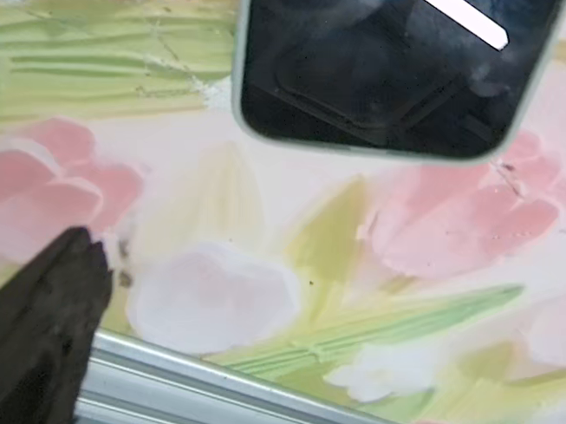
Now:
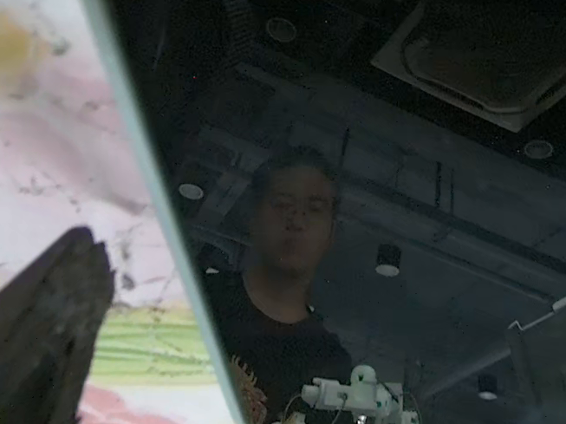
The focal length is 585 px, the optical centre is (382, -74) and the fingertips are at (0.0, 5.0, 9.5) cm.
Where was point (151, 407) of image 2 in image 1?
[119, 152]
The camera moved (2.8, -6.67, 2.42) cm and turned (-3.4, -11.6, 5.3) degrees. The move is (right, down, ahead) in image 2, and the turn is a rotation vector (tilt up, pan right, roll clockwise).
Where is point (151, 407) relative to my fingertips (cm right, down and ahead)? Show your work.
Match in image 1: (119, 152)
Lens distortion: small
Corrected for the turn = (119, 152) rotated by (3.4, 11.6, -5.3) degrees = (273, 116)
Parallax in y = 116 - 407 = -291 px
Pixels from centre = 116 - (-74) = 190 px
Depth = (focal length * move down - pixels from centre * move ahead) / parallax = (585 * (-6.67) - 190 * 2.42) / (-291) = (-3901.95 - 459.8) / (-291) = -4361.75 / (-291) = 15.0 cm
Right of the camera ~ -5.9 cm
Down from the camera ~ 11.6 cm
Offset = (right, down, depth) - fingertips = (-5.9, 11.6, 15.0) - (0.0, 5.0, 9.5) = (-5.9, 6.6, 5.5) cm
Between the fingers? no
